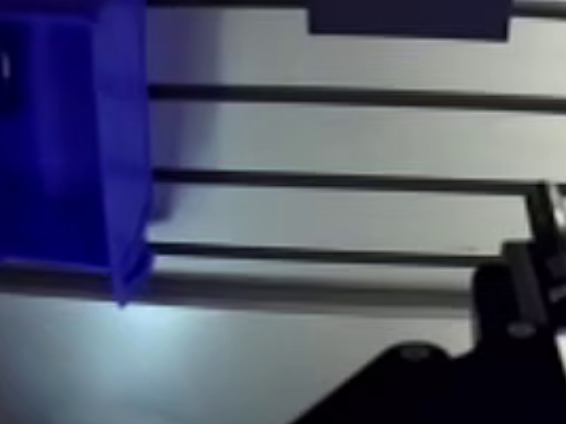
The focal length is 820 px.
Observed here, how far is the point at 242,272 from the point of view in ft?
1.53

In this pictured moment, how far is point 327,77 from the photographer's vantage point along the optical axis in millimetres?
385

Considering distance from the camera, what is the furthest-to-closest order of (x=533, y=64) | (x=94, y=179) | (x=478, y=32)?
(x=94, y=179) > (x=533, y=64) > (x=478, y=32)

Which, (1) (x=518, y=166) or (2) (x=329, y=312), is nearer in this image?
(1) (x=518, y=166)

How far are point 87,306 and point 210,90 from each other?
164 mm

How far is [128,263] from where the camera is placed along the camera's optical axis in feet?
1.32

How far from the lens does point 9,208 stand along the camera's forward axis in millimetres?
441

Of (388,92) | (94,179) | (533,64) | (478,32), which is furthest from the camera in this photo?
(94,179)

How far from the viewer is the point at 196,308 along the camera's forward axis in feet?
1.54

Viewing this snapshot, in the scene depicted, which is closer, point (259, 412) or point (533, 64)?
point (533, 64)

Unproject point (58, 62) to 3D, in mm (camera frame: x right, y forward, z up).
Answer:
(-117, 402, 75)

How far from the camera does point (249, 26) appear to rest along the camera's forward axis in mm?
375

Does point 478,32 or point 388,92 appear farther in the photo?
point 388,92

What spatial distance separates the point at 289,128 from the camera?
1.331ft

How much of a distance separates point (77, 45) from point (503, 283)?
296 millimetres

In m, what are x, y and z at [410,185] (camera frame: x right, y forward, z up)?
(0.066, 0.421, 0.014)

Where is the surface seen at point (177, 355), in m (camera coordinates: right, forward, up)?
(-0.067, 0.500, -0.088)

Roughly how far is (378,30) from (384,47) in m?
0.08

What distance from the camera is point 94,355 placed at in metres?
0.51

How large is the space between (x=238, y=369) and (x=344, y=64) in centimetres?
21.3

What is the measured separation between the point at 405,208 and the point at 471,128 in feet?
0.19

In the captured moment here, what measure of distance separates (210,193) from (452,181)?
12.8 centimetres

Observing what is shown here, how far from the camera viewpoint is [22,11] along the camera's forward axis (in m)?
0.31
